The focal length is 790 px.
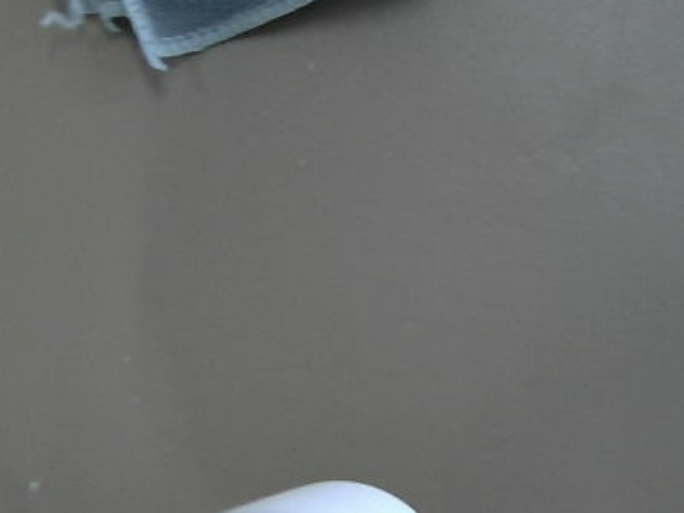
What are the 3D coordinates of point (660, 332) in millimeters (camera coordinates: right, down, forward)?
(96, 23, 233)

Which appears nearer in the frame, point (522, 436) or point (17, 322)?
point (522, 436)

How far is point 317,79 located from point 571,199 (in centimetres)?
9.1

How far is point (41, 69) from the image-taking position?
27.4 cm

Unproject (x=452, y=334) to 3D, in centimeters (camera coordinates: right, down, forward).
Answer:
(3.4, 2.4, 24.2)

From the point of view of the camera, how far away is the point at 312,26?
0.26 metres

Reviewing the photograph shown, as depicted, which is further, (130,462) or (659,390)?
(130,462)

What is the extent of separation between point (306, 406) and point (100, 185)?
99 millimetres

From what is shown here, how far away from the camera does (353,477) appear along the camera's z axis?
24.1 centimetres

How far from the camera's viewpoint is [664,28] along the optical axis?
243 millimetres

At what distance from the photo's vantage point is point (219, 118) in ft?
0.86

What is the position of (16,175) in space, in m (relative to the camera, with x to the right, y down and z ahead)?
(-0.108, -0.027, 0.271)

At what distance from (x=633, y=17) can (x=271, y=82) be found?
119 millimetres

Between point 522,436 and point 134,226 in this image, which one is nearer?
point 522,436

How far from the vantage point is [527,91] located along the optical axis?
24.8cm

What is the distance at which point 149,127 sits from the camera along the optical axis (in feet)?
0.87

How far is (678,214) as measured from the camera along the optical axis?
236 mm

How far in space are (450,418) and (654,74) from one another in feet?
0.41

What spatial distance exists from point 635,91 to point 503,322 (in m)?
0.08

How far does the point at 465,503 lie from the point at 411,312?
0.06 meters

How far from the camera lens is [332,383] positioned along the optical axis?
0.25 meters
